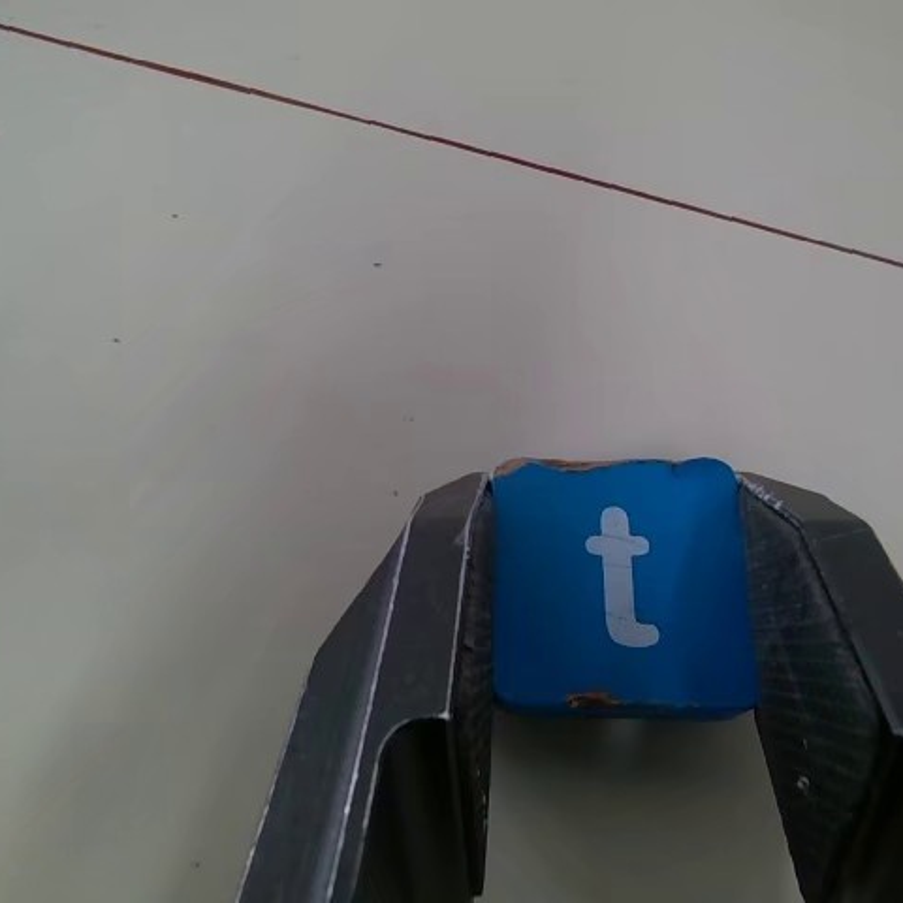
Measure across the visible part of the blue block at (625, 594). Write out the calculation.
Real span ≈ 3.3 cm
Endpoints: (624, 464), (626, 716)
Span in pixels = √((626 - 624)² + (716 - 464)²) = 252 px
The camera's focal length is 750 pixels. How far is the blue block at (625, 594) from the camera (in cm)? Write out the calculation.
Depth = focal length · real span / span in pixels = 750 · 3.3 / 252 = 9.8 cm
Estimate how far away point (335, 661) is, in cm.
6.6
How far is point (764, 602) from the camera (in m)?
0.09
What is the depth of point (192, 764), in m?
0.09
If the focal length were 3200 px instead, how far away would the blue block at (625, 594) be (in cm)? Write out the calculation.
Depth = focal length · real span / span in pixels = 3200 · 3.3 / 252 = 41.9 cm
